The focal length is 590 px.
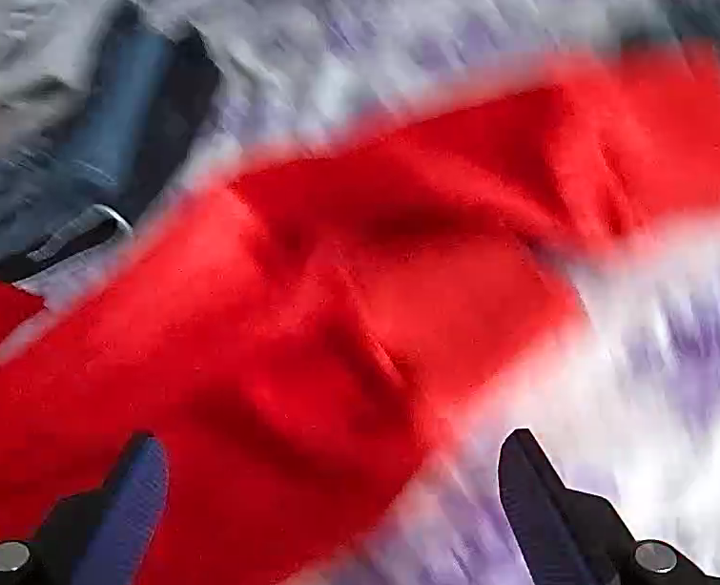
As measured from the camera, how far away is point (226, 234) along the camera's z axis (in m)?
0.204

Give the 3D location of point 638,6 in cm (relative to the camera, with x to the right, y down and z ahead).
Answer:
(15.6, -15.7, 27.2)

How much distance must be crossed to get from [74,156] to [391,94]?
0.176 m

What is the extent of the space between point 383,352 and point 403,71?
200 millimetres

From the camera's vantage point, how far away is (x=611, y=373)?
0.507ft

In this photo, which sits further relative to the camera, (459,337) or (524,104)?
(524,104)

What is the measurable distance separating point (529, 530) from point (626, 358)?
82 mm

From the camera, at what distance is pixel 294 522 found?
0.524ft

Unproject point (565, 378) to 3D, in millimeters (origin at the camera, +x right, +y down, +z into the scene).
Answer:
(59, 24, 160)

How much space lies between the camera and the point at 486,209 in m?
0.186

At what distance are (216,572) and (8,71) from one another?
27.4 cm

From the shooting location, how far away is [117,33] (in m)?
0.321

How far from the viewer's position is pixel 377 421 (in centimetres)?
16.7

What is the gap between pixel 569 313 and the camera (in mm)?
151

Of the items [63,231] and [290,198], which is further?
[63,231]

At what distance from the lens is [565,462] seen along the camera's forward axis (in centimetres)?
14.4

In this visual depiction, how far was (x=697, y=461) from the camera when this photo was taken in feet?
0.419

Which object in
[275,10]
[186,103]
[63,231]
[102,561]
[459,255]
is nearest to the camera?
[102,561]

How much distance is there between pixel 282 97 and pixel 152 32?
107 mm

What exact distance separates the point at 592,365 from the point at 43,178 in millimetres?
300

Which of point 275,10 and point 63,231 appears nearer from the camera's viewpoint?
point 63,231

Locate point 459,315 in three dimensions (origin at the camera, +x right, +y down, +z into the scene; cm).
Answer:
(2.8, 0.6, 16.6)

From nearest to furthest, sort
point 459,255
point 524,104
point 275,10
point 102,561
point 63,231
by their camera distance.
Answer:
point 102,561
point 459,255
point 524,104
point 63,231
point 275,10
